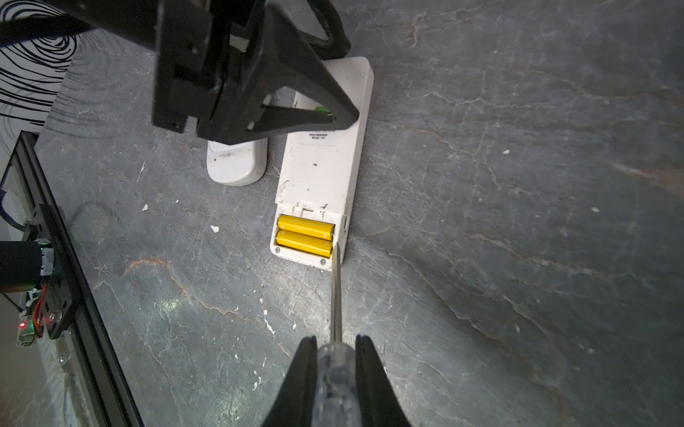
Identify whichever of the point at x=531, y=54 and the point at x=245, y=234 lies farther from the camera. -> Probably the point at x=245, y=234.
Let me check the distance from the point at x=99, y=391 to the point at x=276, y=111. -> Around 0.353 m, point to point.
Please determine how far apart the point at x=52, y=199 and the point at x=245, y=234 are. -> Around 0.410 m, point to point.
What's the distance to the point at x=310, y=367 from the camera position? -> 0.070 m or so.
